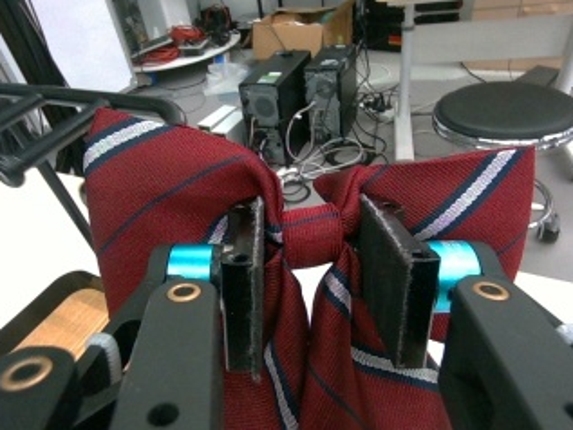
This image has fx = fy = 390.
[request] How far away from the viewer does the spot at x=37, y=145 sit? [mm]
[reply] 136
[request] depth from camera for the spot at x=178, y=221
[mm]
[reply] 99
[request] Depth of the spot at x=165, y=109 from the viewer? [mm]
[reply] 144
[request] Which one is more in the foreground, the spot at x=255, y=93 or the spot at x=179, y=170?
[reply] spot at x=179, y=170
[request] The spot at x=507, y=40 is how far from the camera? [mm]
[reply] 1489
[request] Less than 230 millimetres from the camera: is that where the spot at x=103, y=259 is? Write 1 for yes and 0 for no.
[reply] 1
